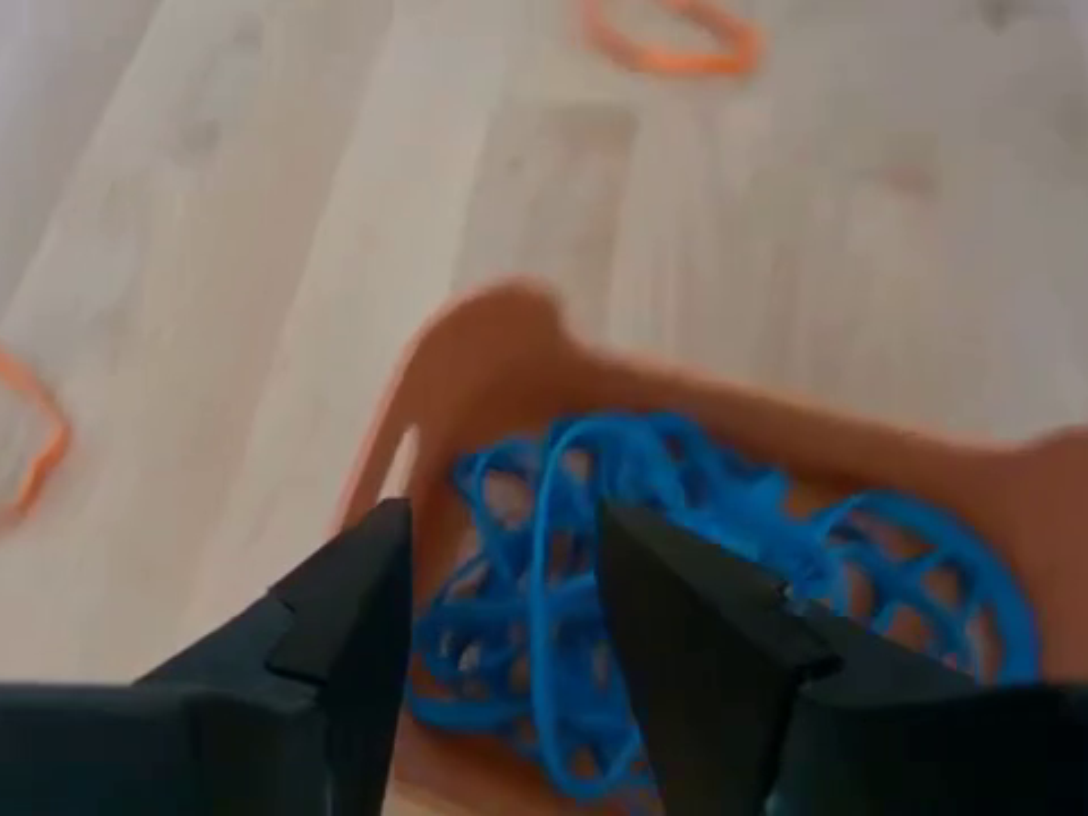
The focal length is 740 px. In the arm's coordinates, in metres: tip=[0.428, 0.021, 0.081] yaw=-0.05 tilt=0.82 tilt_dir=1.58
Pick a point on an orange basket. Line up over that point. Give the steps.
Orange basket: at (1052, 495)
Going straight down, the gripper lands at: (500, 617)
Gap right in the image ~ 0.113 m
Gap up in the image ~ 0.020 m
Image right, in the arm's axes = (cos(yaw), sin(yaw)) = (cos(-0.05), sin(-0.05)) = (0.999, -0.050)
Image up, in the arm's axes = (-sin(yaw), cos(yaw)) = (0.050, 0.999)
Move = gap right * image right + gap up * image up = 0.113 * (0.999, -0.050) + 0.020 * (0.050, 0.999) = (0.114, 0.014) m
Target = tip + move = (0.428, 0.021) + (0.114, 0.014) = (0.542, 0.035) m
Distance to move = sqrt(0.114**2 + 0.014**2) = 0.115 m
Lined up before moving (within 0.02 m)? 0.115 >= 0.02, so no
